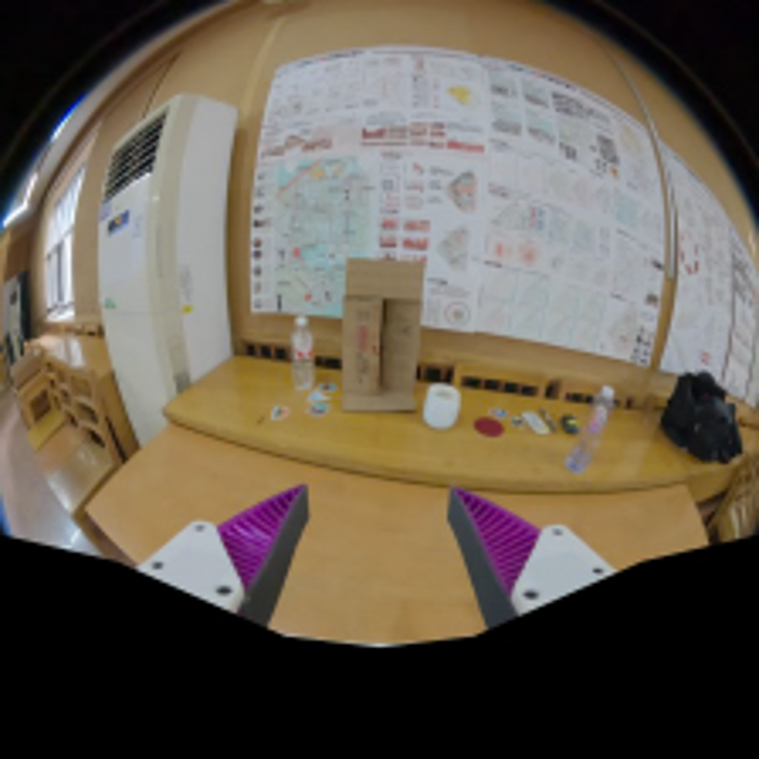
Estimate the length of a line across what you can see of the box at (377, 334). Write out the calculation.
Actual size: about 21.6 cm
Opposite edges: (342, 333), (417, 337)
Size in pixels = sqrt((417 - 342)^2 + (337 - 333)^2) = 75 px
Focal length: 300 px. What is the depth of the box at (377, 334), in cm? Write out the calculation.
Distance from the camera = focal length * actual size / size in pixels = 300 * 21.6 / 75 = 86.4 cm
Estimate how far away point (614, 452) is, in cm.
67.1
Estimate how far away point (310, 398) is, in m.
0.89
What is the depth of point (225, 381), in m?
0.94
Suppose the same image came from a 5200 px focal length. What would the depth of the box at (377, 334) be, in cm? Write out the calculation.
Distance from the camera = focal length * actual size / size in pixels = 5200 * 21.6 / 75 = 1497.6 cm
